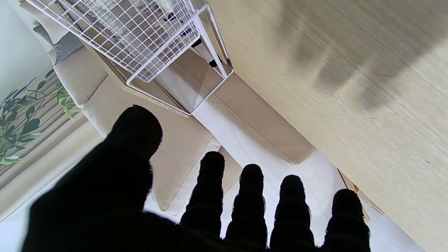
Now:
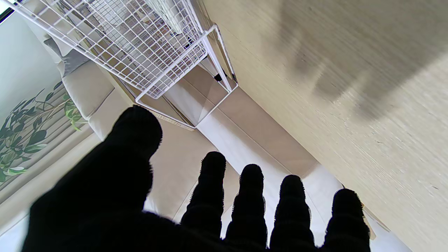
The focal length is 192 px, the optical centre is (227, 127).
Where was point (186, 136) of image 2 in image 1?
[182, 123]
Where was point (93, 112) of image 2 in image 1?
[86, 100]
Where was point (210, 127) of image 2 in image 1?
[206, 113]
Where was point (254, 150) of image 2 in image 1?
[250, 137]
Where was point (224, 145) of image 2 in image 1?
[220, 132]
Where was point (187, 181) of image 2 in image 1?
[185, 167]
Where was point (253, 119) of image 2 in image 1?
[249, 105]
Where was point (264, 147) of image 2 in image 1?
[260, 133]
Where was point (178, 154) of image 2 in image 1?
[174, 141]
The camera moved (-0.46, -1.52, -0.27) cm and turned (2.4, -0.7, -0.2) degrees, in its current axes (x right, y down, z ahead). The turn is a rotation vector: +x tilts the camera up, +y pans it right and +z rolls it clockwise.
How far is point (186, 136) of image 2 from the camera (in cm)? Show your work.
In image 1: (182, 123)
Lens distortion: small
Without the rotation = (182, 123) rotated by (-2.4, 0.7, 0.2) degrees = (184, 131)
Disparity in y = 131 - 136 = -5 px, too small to triangulate
Depth: about 55.0 cm
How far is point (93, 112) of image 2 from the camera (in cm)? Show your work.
In image 1: (86, 100)
Lens distortion: small
Without the rotation = (86, 100) rotated by (-2.4, 0.7, 0.2) degrees = (90, 108)
Disparity in y = 108 - 112 = -4 px, too small to triangulate
Depth: about 51.8 cm
